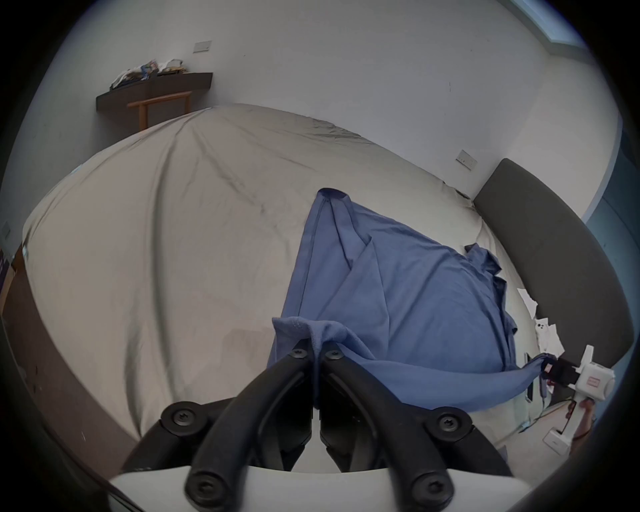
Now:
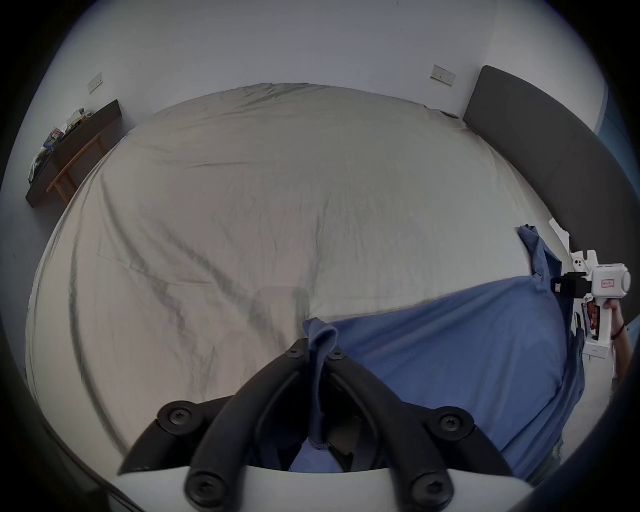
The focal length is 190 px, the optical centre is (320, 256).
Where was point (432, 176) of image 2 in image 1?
[417, 218]
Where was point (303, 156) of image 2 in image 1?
[344, 180]
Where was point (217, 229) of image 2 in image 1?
[293, 190]
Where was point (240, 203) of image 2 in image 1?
[307, 185]
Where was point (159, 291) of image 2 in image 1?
[252, 198]
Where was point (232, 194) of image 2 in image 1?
[303, 180]
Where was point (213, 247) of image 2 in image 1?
[290, 195]
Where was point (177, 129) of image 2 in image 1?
[263, 127]
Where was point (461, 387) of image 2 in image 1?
[401, 304]
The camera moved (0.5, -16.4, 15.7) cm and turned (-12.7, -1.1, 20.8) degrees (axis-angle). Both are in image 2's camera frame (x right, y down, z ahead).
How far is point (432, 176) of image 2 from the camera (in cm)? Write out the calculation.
In image 1: (417, 218)
Lens distortion: too large to triangulate
Depth: about 30.4 cm
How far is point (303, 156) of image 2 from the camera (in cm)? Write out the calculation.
In image 1: (344, 180)
Lens distortion: too large to triangulate
Depth: about 28.8 cm
